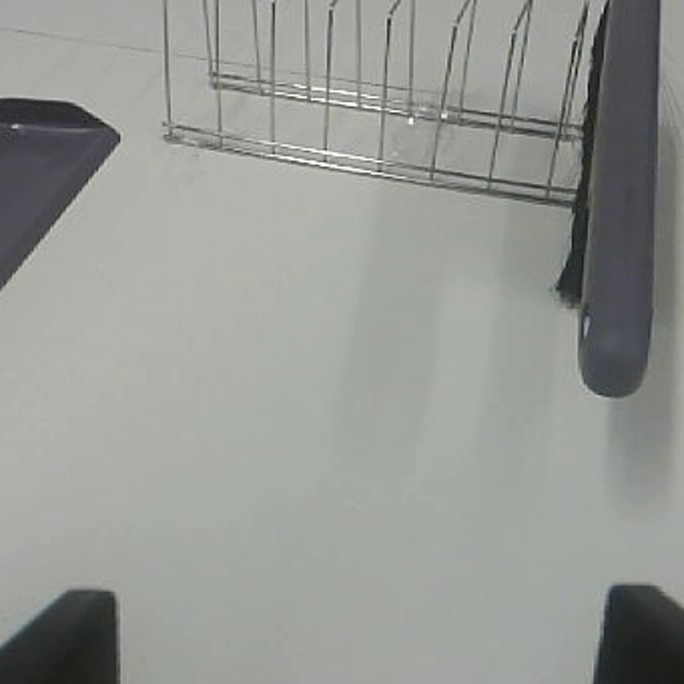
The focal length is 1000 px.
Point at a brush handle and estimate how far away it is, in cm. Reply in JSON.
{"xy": [616, 321], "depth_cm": 40.5}
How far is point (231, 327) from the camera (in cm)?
55.0
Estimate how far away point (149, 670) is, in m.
0.405
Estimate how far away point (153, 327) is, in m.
0.548
